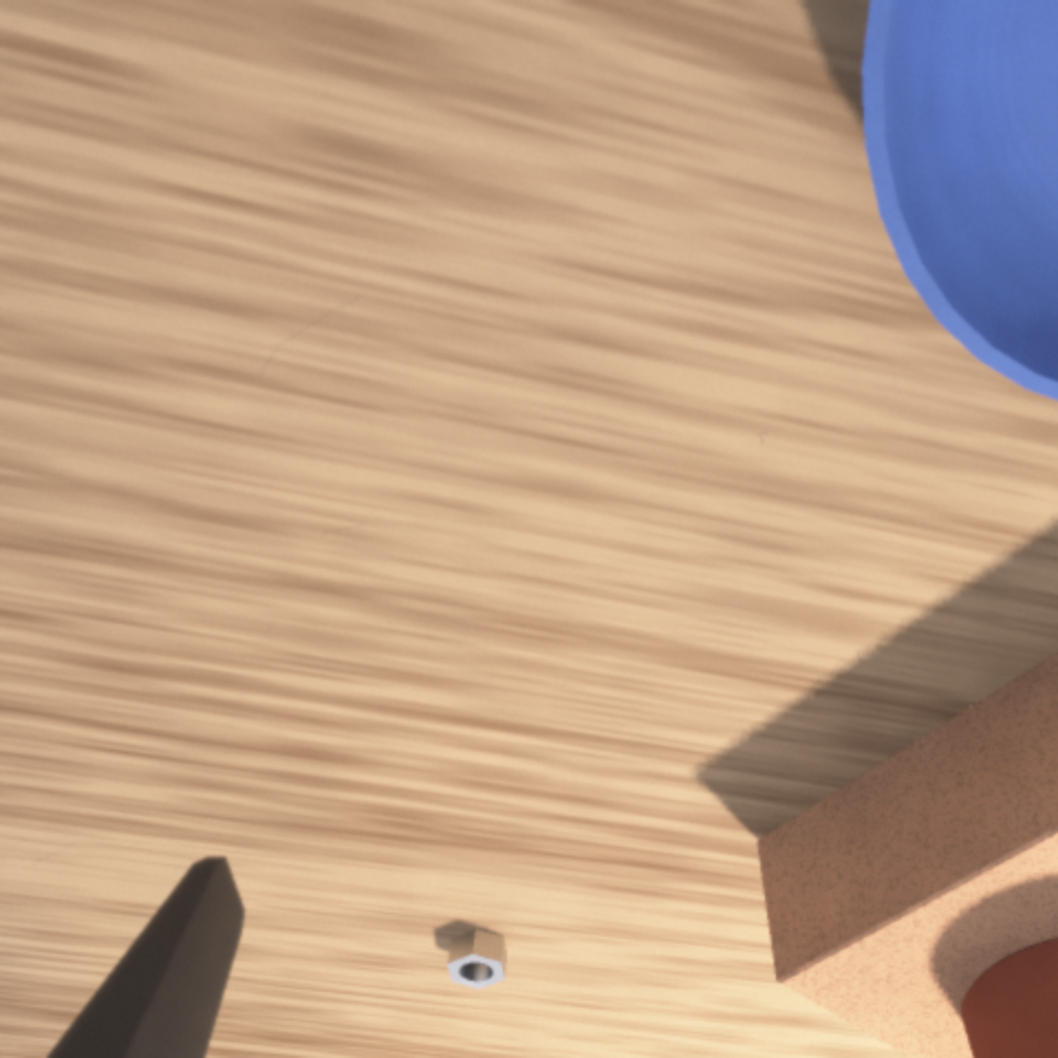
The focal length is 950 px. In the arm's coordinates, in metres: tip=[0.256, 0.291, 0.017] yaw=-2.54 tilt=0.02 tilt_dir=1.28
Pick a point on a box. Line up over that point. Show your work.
Box: at (1023, 838)
Where the gripper would land: (647, 388)
Error right in the image ≈ 0.082 m
Error up in the image ≈ -0.087 m
Image right, in the arm's axes = (cos(yaw), sin(yaw)) = (cos(-2.54), sin(-2.54)) = (-0.824, -0.566)
Image up, in the arm's axes = (-sin(yaw), cos(yaw)) = (0.566, -0.824)
Move = error right * image right + error up * image up = 0.082 * (-0.824, -0.566) + (-0.087) * (0.566, -0.824) = (-0.117, 0.025) m
New position = tip + move = (0.256, 0.291) + (-0.117, 0.025) = (0.139, 0.316) m
Length of the move = sqrt((-0.117)^2 + 0.025^2) = 0.120 m
Lined up to begin with (within 0.02 m)? 0.120 >= 0.02, so no
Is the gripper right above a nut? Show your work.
Nut: at (477, 959)
Where the gripper would land: (647, 388)
Error right in the image ≈ -0.047 m
Error up in the image ≈ -0.182 m
Image right, in the arm's axes = (cos(yaw), sin(yaw)) = (cos(-2.54), sin(-2.54)) = (-0.824, -0.566)
Image up, in the arm's axes = (-sin(yaw), cos(yaw)) = (0.566, -0.824)
Move = error right * image right + error up * image up = -0.047 * (-0.824, -0.566) + (-0.182) * (0.566, -0.824) = (-0.064, 0.177) m
New position = tip + move = (0.256, 0.291) + (-0.064, 0.177) = (0.192, 0.468) m
Length of the move = sqrt((-0.064)^2 + 0.177^2) = 0.188 m
Lined up (within 0.02 m)? 0.188 >= 0.02, so no
